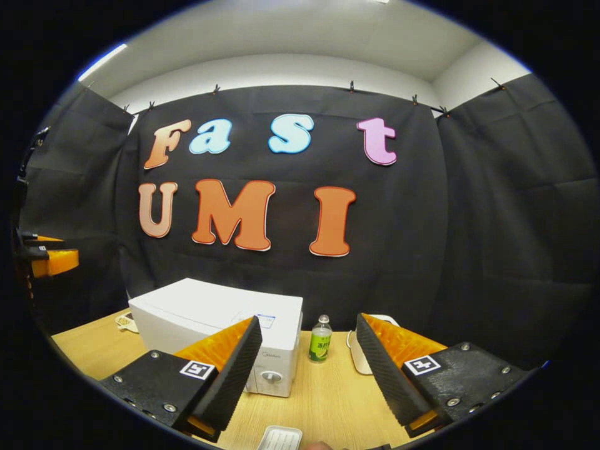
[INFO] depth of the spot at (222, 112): 798 mm.
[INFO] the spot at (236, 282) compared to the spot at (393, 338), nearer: The spot at (393, 338).
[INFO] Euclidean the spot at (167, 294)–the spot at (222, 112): 936 mm.
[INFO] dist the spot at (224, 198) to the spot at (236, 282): 398 mm.
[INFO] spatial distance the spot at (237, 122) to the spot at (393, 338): 998 mm.
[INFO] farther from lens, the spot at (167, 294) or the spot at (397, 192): The spot at (397, 192).
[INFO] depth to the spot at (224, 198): 771 mm.
